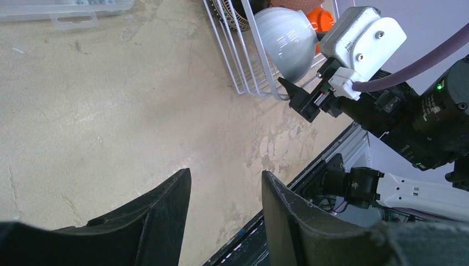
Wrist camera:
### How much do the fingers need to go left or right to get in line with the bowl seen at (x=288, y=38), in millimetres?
right: 75

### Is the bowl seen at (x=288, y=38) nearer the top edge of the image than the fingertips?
yes

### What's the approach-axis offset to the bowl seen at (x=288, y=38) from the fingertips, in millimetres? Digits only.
222

